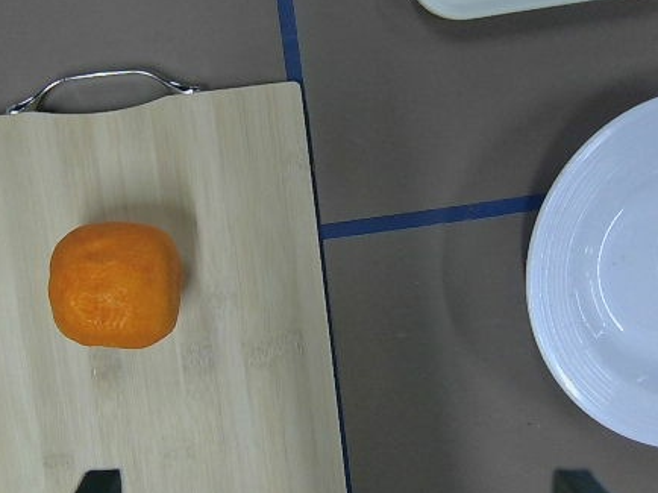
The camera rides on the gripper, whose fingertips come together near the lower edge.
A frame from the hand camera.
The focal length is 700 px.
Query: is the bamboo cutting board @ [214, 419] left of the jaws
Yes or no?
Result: yes
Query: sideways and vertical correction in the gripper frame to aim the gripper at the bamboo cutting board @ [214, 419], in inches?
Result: 2.1 inches to the left / 3.6 inches down
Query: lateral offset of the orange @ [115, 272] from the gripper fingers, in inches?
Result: 3.9 inches to the left
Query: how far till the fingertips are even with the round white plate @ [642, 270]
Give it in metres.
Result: 0.296 metres
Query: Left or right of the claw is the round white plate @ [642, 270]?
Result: right
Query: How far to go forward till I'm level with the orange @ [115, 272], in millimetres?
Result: 210 millimetres
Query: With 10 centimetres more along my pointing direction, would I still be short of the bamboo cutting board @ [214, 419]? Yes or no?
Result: yes
